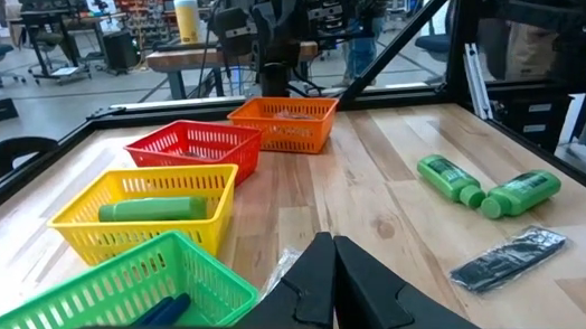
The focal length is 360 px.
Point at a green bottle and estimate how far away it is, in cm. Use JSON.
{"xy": [446, 176], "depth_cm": 48.5}
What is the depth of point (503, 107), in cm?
84.2
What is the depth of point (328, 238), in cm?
10.1
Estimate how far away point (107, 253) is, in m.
0.389
